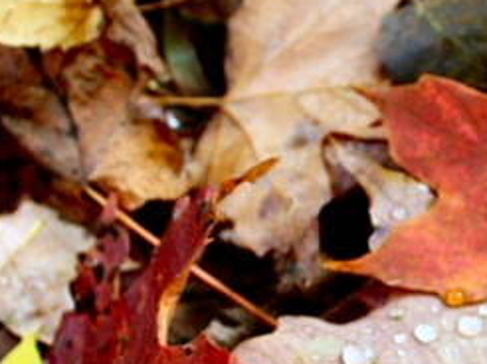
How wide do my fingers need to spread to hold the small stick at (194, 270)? roughly 0.2 cm
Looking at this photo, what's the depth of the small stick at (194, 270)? roughly 35.9 cm
